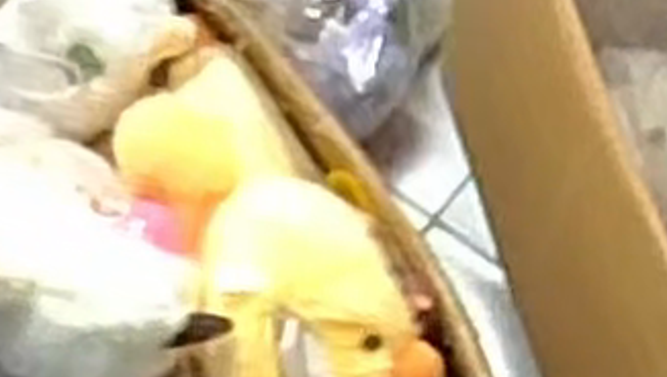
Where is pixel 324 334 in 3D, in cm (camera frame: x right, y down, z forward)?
(-0.3, 5.2, 55.4)

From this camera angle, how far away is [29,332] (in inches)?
20.60

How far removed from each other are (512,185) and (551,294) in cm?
5.2

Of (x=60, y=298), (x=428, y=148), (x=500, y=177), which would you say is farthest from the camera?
(x=428, y=148)

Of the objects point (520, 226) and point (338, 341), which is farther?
point (520, 226)

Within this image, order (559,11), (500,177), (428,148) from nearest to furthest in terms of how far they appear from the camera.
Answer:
(559,11)
(500,177)
(428,148)

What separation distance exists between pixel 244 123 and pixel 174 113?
1.20 inches

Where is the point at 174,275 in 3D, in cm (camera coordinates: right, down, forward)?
(-5.4, 3.0, 54.0)

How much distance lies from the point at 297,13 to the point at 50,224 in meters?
0.314

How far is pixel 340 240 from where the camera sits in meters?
0.572

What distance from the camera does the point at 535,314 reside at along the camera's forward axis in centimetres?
61.7

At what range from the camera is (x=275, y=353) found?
54.8cm

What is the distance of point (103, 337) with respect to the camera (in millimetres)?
517

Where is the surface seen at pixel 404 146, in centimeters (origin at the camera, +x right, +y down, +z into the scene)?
(3.9, -2.3, 85.6)

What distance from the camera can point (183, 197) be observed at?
57.2 centimetres

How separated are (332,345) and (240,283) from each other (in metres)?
0.040

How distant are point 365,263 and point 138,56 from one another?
0.120 m

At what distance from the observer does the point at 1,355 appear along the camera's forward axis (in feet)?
1.762

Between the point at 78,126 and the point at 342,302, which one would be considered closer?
the point at 342,302

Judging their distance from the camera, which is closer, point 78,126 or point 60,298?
point 60,298

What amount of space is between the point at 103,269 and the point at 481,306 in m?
0.338

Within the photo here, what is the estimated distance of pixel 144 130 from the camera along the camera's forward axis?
1.910 ft

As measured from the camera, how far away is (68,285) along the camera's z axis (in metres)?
0.522
